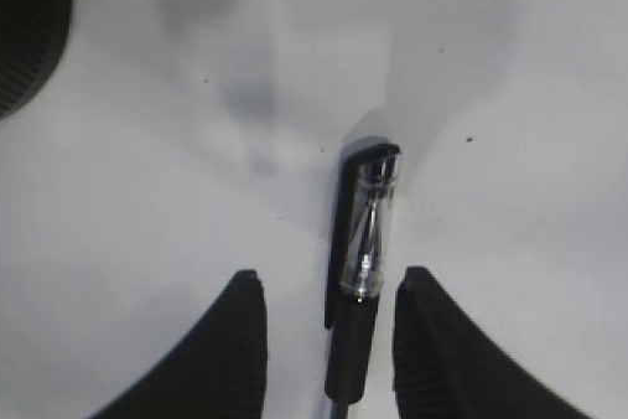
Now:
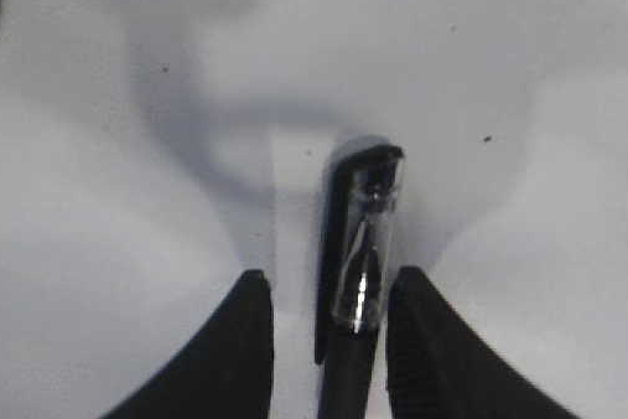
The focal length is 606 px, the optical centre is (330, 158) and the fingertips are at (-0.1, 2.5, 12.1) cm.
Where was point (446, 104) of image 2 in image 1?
[435, 110]
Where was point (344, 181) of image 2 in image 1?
[352, 172]
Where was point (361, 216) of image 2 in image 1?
[365, 201]
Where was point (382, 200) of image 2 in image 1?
[382, 187]
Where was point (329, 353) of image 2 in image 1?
[337, 318]
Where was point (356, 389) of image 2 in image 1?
[359, 350]
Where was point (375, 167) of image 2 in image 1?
[377, 161]
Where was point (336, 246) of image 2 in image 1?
[344, 227]
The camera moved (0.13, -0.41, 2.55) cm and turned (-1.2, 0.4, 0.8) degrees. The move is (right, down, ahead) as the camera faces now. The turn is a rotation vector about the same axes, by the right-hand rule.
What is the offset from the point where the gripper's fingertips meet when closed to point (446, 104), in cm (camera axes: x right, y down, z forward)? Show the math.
Match in image 1: (435, 110)
Lens distortion: small
Corrected for the turn = (435, 110) rotated by (1.2, -0.4, -0.8) degrees = (430, 96)
Parallax in x = 430 - 446 = -16 px
Pixels from centre = 430 - 330 = 100 px
Depth = (focal length * move right - pixels from centre * move ahead) / parallax = (606 * 0.13 - 100 * 2.55) / (-16) = (78.78 - 255) / (-16) = -176.22 / (-16) = 11.0 cm
Right of the camera = (x - centre x) * depth / focal length = (446 - 330) * 11.0 / 606 = 2.1 cm
Down from the camera = (y - centre y) * depth / focal length = (104 - 158) * 11.0 / 606 = -1.0 cm
From the fingertips = (right, down, depth) - fingertips = (2.1, -1.0, 11.0) - (-0.1, 2.5, 12.1) = (2.2, -3.5, -1.1) cm
Would closing now pinch that exact spot? no
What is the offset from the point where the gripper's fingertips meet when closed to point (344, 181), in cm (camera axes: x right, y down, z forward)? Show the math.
Match in image 1: (352, 172)
Lens distortion: small
Corrected for the turn = (352, 172) rotated by (1.2, -0.4, -0.8) degrees = (348, 159)
Parallax in y = 159 - 181 = -22 px
Pixels from centre = 159 - 158 = 1 px
Depth = (focal length * move down - pixels from centre * move ahead) / parallax = (606 * (-0.41) - 1 * 2.55) / (-22) = (-248.46 - 2.55) / (-22) = -251.01 / (-22) = 11.4 cm
Right of the camera = (x - centre x) * depth / focal length = (344 - 330) * 11.4 / 606 = 0.3 cm
Down from the camera = (y - centre y) * depth / focal length = (181 - 158) * 11.4 / 606 = 0.4 cm
From the fingertips = (right, down, depth) - fingertips = (0.3, 0.4, 11.4) - (-0.1, 2.5, 12.1) = (0.4, -2.1, -0.7) cm
Would closing now pinch that exact spot? no
